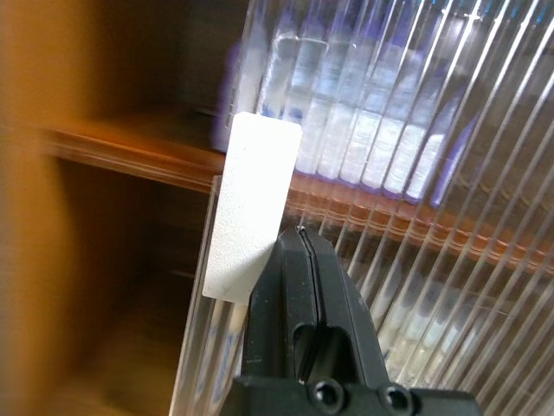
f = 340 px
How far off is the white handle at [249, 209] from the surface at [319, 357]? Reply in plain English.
Somewhere around 4.4 cm.
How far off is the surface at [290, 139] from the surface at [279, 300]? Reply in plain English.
Somewhere around 4.4 cm.
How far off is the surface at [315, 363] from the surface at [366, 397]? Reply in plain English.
Somewhere around 2.2 cm.
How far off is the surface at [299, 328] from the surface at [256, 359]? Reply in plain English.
Somewhere around 1.0 cm.
